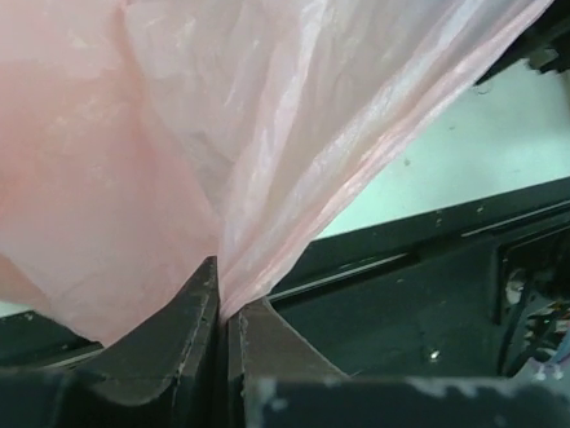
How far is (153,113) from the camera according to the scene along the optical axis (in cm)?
22.5

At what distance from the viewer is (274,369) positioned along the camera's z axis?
7.9cm

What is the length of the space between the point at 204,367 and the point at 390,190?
11.64 inches

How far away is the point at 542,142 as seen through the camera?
1.578 feet

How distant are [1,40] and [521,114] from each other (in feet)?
1.259

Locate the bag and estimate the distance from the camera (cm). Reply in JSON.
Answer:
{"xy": [91, 109], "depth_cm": 22.3}

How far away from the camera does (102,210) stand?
22.5 cm

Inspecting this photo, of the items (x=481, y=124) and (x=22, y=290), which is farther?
(x=481, y=124)

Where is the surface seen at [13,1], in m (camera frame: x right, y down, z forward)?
(-0.105, -0.082, 0.206)

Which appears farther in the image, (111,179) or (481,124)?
(481,124)

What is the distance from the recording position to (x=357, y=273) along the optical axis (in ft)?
1.213

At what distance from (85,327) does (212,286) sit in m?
0.142

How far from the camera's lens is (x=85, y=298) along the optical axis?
0.227 m

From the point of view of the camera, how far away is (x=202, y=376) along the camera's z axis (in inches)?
3.51

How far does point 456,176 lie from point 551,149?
13.1 centimetres

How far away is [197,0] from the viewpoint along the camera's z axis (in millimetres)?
228

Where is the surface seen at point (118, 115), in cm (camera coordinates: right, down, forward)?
(-6.9, -4.0, 22.5)

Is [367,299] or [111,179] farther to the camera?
[367,299]
